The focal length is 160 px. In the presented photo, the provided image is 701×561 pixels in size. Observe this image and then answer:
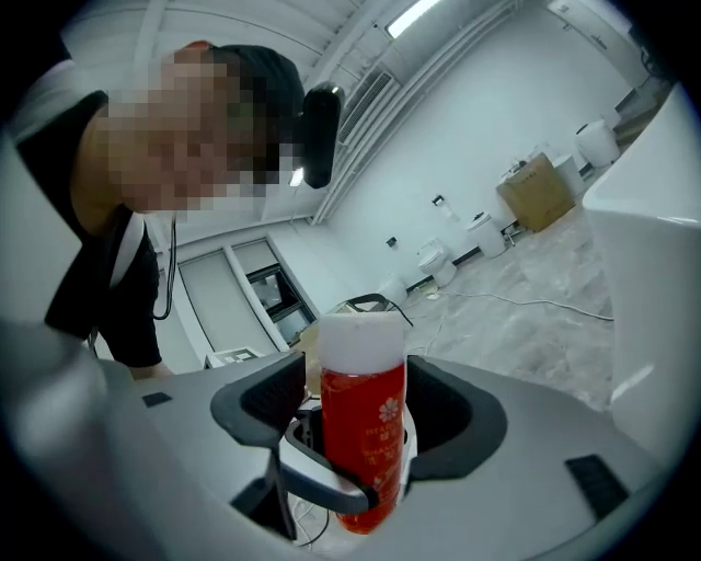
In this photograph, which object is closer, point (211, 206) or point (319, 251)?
point (211, 206)

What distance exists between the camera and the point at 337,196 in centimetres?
346.0

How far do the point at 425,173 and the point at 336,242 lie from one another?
241.7cm

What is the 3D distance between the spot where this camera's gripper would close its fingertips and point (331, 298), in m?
3.048

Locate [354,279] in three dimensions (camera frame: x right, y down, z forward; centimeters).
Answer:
(5.2, 13.7, 365.8)

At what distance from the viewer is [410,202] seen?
2699 mm

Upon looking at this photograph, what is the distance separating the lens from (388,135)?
2384 mm

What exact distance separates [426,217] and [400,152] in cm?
123.7

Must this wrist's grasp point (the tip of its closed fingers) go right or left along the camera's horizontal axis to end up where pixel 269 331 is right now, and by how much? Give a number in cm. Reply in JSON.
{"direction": "left", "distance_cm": 121.7}

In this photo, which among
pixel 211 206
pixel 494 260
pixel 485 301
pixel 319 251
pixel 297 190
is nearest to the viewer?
pixel 485 301

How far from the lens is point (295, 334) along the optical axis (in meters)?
2.821

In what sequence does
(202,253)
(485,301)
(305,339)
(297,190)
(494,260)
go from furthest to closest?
(297,190) > (202,253) > (494,260) > (305,339) > (485,301)

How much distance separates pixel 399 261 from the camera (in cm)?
325.1

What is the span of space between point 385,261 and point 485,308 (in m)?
2.496

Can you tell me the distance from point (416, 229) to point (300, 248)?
228.5 cm

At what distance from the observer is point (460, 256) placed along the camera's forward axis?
250.0 cm

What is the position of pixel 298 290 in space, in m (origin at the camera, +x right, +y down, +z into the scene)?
(-1.007, 0.323, 3.009)

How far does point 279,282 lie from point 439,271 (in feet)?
9.296

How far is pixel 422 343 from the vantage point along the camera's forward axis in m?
1.261

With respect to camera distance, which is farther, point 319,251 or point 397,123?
point 319,251

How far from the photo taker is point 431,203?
2496 millimetres

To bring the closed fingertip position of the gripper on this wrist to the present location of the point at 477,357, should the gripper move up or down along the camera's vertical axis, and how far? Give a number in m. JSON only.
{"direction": "down", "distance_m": 0.401}

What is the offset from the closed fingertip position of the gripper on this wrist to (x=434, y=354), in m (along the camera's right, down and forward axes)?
(0.584, 0.514, 0.914)

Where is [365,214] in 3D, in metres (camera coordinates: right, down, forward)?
(0.278, -1.248, 3.332)

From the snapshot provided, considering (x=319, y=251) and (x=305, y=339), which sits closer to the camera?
(x=305, y=339)

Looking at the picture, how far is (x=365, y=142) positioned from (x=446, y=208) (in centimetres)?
172.7

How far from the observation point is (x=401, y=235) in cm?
302.2
